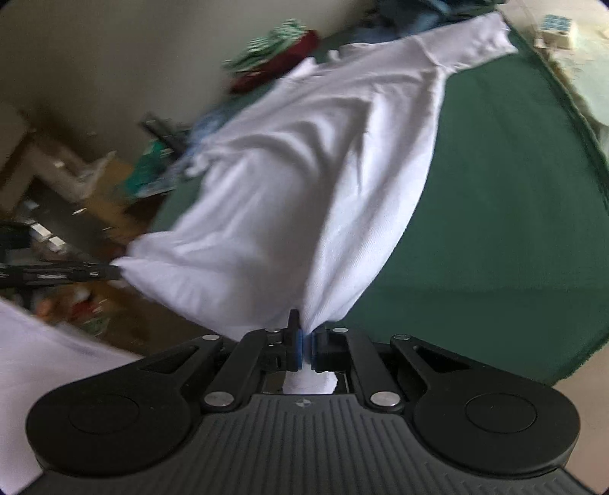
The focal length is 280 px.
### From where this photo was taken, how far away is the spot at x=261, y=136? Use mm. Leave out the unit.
418

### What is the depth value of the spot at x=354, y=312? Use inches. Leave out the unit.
7.6

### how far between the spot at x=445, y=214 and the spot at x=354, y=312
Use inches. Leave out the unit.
3.8

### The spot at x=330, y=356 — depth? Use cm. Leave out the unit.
9.2

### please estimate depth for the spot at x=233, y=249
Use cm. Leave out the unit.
31.2

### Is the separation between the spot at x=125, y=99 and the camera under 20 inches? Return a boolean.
False

